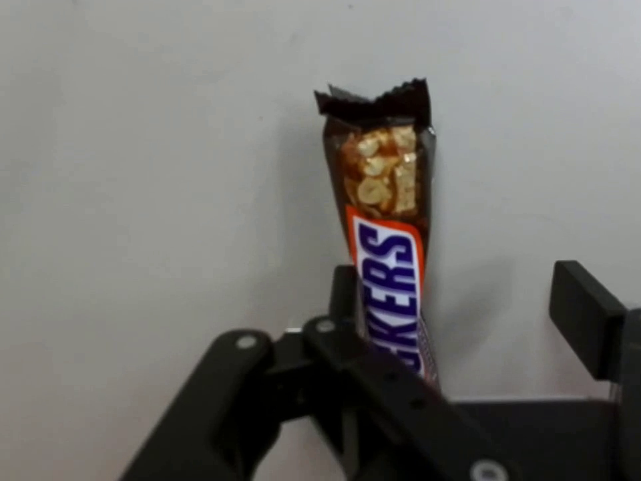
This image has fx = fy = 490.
Input: Tell me by how much the surface at (172, 312) is farther from the camera than the brown packet @ (396, 174).
Output: That's about 1.7 inches.
Input: Given 5 inches, is the surface at (38, 361) nearer the camera than that?
Output: No
Input: camera to the surface at (633, 287) distance pls
Output: Somewhere near 6.8 inches.
Input: What's the range from the camera to the surface at (17, 135)?
Output: About 6.3 inches.
Input: Please report the distance between the lens and the surface at (23, 164).
Output: I'd estimate 6.4 inches.
Input: I want to know how far the surface at (594, 213) is from the camera.
Output: I'd say 6.5 inches.
Input: How far away does the surface at (110, 86) sit from the point where this was shot?
Output: The depth is 6.1 inches.
